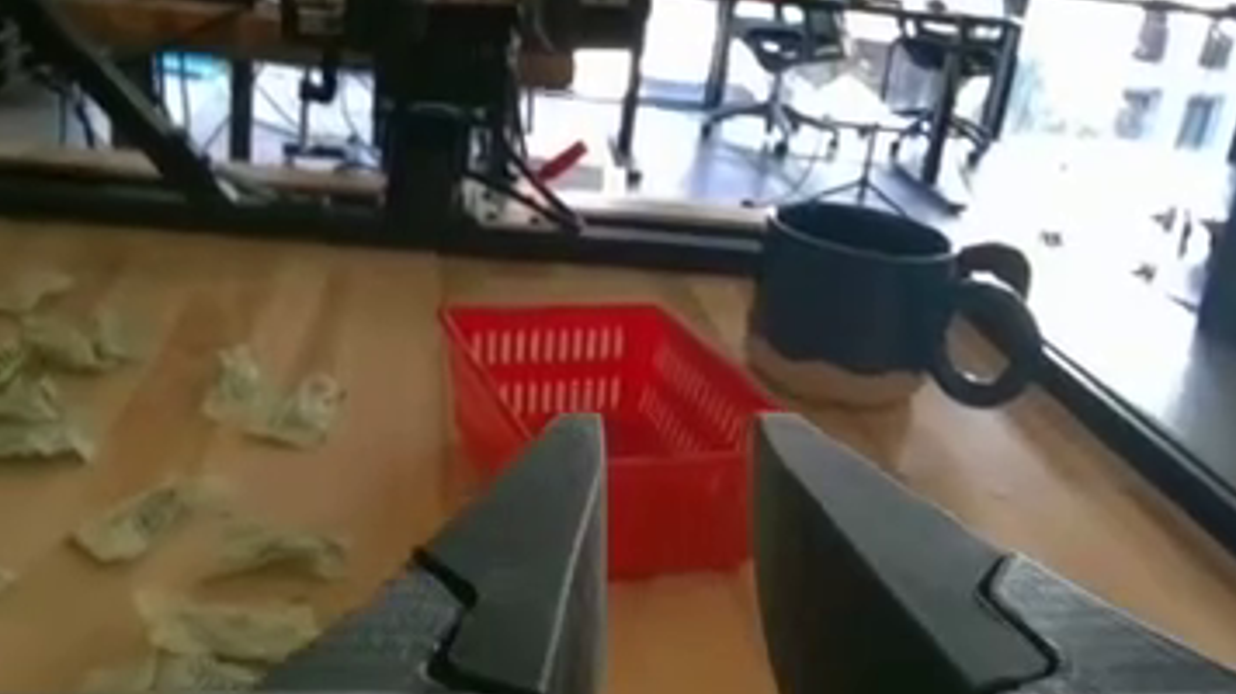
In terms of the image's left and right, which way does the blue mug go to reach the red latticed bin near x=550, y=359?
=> left
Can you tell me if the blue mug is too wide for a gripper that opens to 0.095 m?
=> yes
